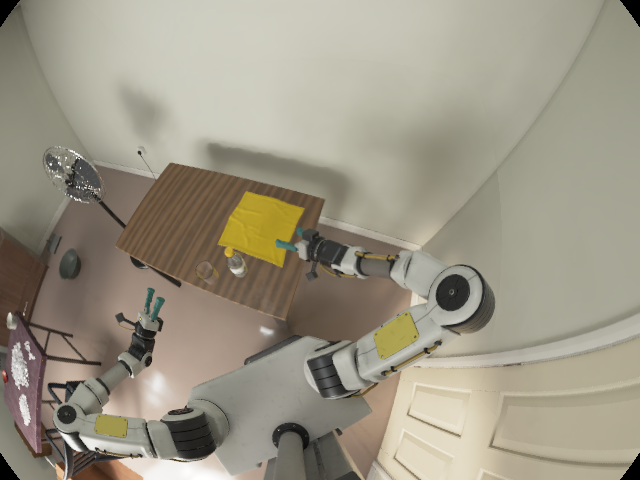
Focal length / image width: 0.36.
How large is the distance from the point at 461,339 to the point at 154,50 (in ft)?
7.803

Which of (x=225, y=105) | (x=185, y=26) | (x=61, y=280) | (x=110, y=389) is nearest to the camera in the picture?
(x=110, y=389)

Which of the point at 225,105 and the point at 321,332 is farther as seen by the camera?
the point at 321,332

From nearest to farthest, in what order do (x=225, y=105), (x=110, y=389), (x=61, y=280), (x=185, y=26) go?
(x=110, y=389) → (x=185, y=26) → (x=225, y=105) → (x=61, y=280)

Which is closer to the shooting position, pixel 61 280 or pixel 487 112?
pixel 487 112

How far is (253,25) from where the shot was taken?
2.280ft

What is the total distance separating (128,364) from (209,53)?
1.376 m

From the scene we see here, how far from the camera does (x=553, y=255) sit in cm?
53.2

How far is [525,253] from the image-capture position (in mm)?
692

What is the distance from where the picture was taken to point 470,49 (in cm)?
56.0

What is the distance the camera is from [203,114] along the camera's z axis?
1224 mm

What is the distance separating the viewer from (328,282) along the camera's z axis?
175.2 centimetres

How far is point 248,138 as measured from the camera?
1351 mm

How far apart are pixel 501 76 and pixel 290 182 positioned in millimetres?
1470

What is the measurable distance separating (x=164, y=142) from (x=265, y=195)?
125.0cm

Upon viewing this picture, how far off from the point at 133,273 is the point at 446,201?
2549 mm

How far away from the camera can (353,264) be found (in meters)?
0.489

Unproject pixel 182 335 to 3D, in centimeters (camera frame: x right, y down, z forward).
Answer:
(-103.1, 71.6, 142.3)

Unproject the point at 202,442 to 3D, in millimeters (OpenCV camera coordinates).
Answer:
(-225, 387, 280)

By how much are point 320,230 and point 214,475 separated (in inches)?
87.42

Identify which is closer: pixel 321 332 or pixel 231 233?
pixel 231 233

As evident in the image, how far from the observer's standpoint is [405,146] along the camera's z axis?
1.116 meters

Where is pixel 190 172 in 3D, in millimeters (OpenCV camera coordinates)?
(-764, -398, 1180)
